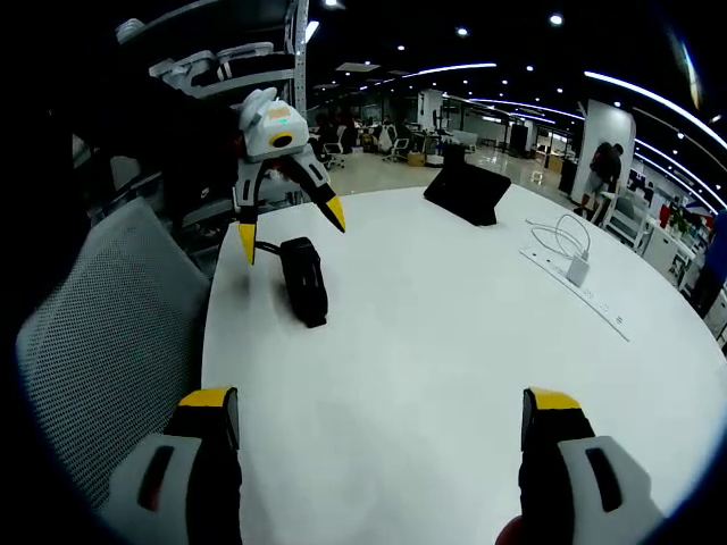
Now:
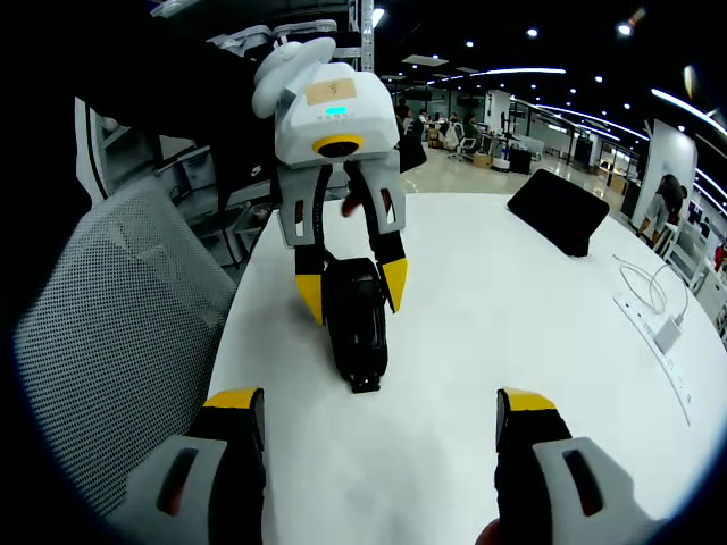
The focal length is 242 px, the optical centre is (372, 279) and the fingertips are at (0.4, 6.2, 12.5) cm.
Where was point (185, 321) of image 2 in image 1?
[170, 319]
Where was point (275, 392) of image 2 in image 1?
[251, 353]
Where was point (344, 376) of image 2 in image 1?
[300, 316]
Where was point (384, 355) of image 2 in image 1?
[324, 296]
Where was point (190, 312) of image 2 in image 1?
[173, 311]
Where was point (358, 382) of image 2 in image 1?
[310, 325]
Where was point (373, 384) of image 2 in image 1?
[321, 319]
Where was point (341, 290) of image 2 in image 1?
[290, 253]
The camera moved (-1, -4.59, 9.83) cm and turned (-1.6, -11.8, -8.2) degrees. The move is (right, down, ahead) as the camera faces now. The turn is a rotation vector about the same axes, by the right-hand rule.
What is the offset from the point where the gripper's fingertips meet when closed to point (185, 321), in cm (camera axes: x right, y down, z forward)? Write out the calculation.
Match in image 1: (170, 319)
Lens distortion: too large to triangulate
Depth by eye ≈ 21.3 cm
Right of the camera ≈ -21.5 cm
Down from the camera ≈ 4.9 cm
From the fingertips = (right, down, depth) − fingertips = (-21.5, 4.9, 21.3) − (0.4, 6.2, 12.5) = (-21.9, -1.3, 8.8) cm
If I closed now, would that point be between the fingertips? no
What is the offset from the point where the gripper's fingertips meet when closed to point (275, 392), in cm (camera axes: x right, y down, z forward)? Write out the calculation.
Match in image 1: (251, 353)
Lens distortion: too large to triangulate
Depth by eye ≈ 18.5 cm
Right of the camera ≈ -8.6 cm
Down from the camera ≈ 10.0 cm
From the fingertips = (right, down, depth) − fingertips = (-8.6, 10.0, 18.5) − (0.4, 6.2, 12.5) = (-9.0, 3.8, 6.0) cm
If I closed now, would that point be between the fingertips? no
